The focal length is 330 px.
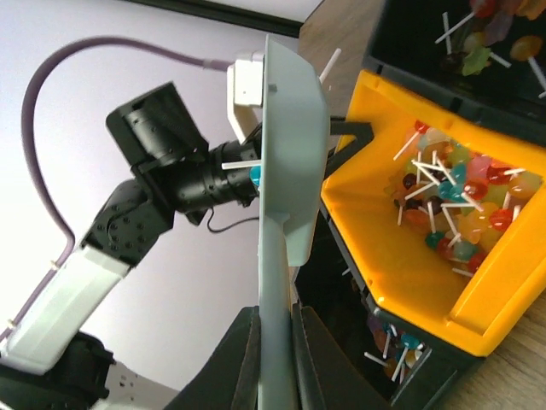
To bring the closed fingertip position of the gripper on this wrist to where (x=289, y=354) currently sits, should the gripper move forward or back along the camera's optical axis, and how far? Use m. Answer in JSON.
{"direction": "back", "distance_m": 0.018}

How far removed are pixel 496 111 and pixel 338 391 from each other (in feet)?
0.498

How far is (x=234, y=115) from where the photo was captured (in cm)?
27.7

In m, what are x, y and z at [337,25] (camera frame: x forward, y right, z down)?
(0.523, 0.105, -0.285)

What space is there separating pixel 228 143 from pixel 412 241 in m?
0.184

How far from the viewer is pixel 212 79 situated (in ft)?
2.469

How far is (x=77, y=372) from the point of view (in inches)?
15.63

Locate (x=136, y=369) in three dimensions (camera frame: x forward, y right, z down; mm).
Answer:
(799, -326, 398)

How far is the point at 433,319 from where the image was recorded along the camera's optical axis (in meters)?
0.198

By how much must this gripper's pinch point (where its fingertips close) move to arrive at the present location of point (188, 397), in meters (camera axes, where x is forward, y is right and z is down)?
(-0.043, -0.015, -0.004)

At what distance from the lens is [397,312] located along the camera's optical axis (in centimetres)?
20.7

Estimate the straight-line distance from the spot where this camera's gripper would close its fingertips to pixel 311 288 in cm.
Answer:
29.2

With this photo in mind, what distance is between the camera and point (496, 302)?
0.183 meters

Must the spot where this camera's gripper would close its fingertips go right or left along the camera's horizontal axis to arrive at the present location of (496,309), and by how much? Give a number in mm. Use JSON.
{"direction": "right", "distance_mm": 124}

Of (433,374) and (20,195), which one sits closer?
(433,374)

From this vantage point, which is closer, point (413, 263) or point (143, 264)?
point (413, 263)

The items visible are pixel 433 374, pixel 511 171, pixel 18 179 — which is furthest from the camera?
pixel 18 179

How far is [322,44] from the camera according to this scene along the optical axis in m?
0.579

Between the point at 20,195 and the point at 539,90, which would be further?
the point at 20,195

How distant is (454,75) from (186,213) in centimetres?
26.9

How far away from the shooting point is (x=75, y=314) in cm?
35.5

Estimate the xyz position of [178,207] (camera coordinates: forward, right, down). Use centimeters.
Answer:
(33.5, -9.3, 0.3)

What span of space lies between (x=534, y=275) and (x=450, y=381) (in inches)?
3.91

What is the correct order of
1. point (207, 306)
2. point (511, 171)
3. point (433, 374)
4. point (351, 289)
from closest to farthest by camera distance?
point (511, 171) → point (433, 374) → point (351, 289) → point (207, 306)

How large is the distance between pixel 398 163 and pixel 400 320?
0.501ft

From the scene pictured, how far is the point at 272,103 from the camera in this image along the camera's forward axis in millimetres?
111

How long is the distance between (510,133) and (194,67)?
2.328ft
